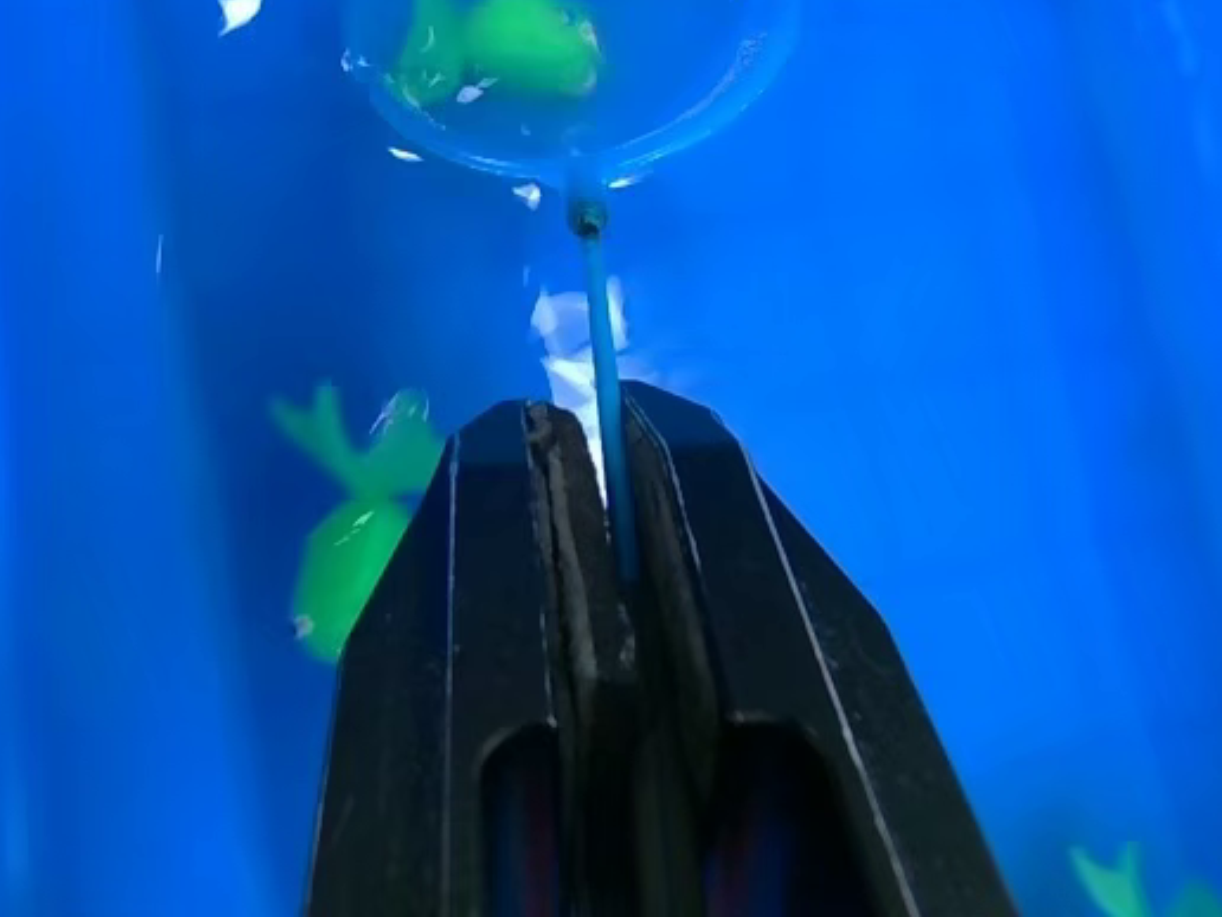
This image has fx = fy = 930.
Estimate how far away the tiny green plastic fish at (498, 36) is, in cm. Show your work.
Actual size ≈ 2.9 cm
Edges: (410, 27), (596, 46)
Apparent size = sqrt((596 - 410)^2 + (46 - 27)^2) = 187 px
Distance from the camera = focal length * actual size / apparent size = 930 * 2.9 / 187 = 14.4 cm
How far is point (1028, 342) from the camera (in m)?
0.165
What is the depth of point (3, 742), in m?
0.080
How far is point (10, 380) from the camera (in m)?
0.090
